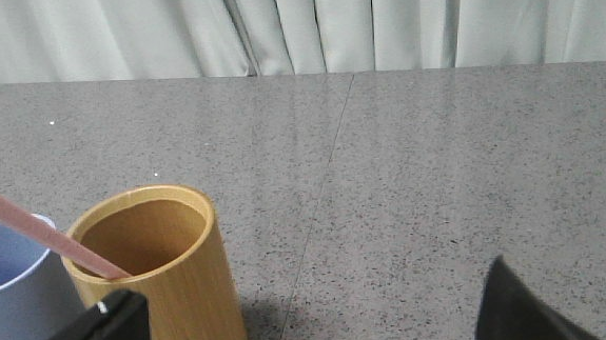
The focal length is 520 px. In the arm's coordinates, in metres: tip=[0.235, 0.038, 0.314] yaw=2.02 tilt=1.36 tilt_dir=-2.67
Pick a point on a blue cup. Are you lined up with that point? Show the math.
Blue cup: at (21, 293)
Where the gripper would land if lowered vertically: below the image
Error right in the image: about -0.181 m
Error up in the image: about 0.137 m
Image right, in the arm's axes = (cos(yaw), sin(yaw)) = (cos(2.02), sin(2.02)) = (-0.434, 0.901)
Image up, in the arm's axes = (-sin(yaw), cos(yaw)) = (-0.901, -0.434)
Move = error right * image right + error up * image up = -0.181 * (-0.434, 0.901) + 0.137 * (-0.901, -0.434) = (-0.045, -0.223) m
New position = tip + move = (0.235, 0.038) + (-0.045, -0.223) = (0.190, -0.185) m
Length of the move = sqrt((-0.045)^2 + (-0.223)^2) = 0.227 m
Lined up (within 0.02 m)? 0.227 >= 0.02, so no
